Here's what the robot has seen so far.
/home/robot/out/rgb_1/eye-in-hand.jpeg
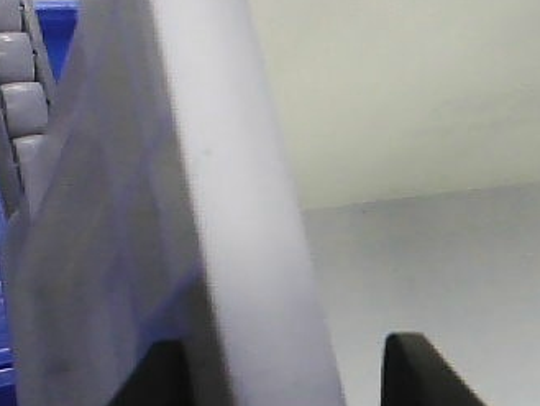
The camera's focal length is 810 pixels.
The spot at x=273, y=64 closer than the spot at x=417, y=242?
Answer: yes
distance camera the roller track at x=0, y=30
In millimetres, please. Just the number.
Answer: 464
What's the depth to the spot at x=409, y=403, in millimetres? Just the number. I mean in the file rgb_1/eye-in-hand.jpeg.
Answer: 106
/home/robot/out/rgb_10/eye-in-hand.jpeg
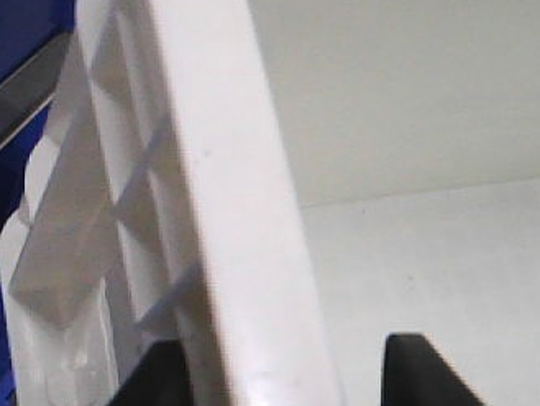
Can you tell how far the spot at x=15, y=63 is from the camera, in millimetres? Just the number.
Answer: 537
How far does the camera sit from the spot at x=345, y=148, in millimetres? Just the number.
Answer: 322
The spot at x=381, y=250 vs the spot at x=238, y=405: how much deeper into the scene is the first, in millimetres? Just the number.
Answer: 274
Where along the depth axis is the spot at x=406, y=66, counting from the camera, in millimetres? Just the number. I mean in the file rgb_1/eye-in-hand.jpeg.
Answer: 268
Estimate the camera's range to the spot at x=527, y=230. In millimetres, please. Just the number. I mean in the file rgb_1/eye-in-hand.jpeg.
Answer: 396
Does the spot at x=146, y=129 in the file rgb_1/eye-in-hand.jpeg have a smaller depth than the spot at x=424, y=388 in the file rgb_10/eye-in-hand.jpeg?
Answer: no
